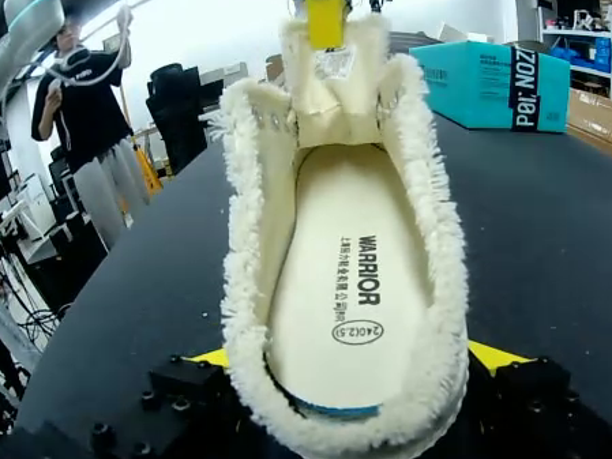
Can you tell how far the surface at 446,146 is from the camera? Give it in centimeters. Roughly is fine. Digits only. 31
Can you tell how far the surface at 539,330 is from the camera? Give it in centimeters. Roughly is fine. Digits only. 9
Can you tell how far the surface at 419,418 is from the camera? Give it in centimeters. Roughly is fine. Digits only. 5
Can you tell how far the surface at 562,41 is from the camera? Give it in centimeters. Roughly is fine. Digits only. 195
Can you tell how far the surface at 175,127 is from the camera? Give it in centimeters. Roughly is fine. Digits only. 173
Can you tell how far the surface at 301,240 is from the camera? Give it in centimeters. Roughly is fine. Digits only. 12
